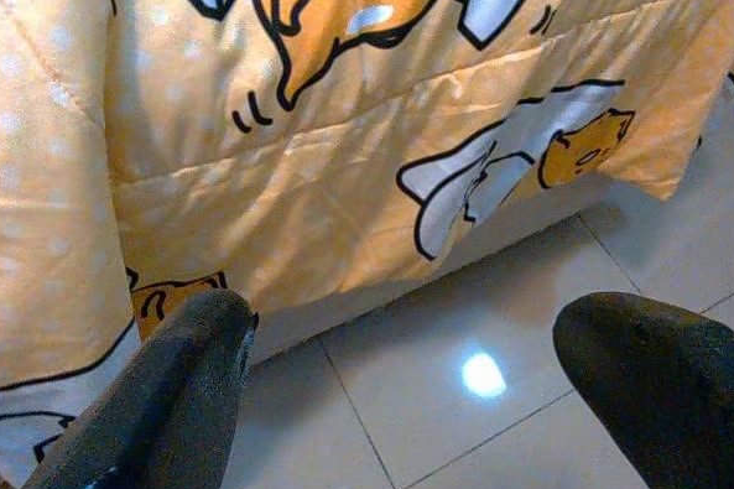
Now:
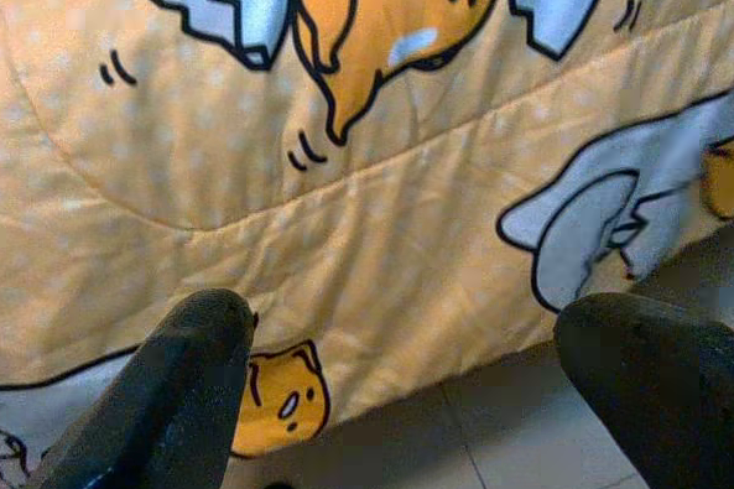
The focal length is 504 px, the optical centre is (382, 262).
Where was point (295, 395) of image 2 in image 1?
hidden
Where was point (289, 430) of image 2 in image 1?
hidden
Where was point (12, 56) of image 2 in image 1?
out of view
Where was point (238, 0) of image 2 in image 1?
out of view
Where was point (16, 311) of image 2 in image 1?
out of view
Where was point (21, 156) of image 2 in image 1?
out of view
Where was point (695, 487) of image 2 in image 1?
on the gripper
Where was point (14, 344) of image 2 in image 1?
out of view
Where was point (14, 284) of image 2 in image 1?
out of view
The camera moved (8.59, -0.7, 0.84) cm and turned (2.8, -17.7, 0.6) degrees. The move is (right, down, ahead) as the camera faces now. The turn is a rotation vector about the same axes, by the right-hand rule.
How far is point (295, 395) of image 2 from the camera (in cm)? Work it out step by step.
In image 1: hidden, so can't triangulate
Estimated depth ~ 46.0 cm
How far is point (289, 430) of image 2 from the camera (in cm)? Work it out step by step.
In image 1: hidden, so can't triangulate
Estimated depth ~ 47.3 cm
